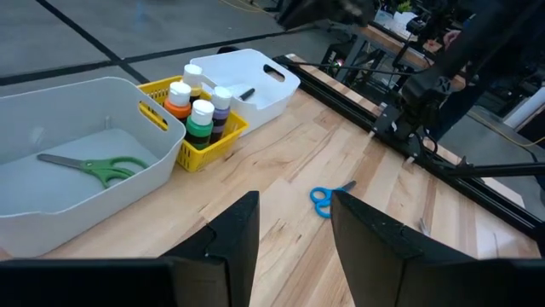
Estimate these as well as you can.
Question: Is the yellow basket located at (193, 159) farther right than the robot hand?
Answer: No.

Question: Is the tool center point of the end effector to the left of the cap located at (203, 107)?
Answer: No.

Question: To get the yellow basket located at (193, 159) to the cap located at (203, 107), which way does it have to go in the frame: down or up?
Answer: up

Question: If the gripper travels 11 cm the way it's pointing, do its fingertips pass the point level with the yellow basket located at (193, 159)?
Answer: No.

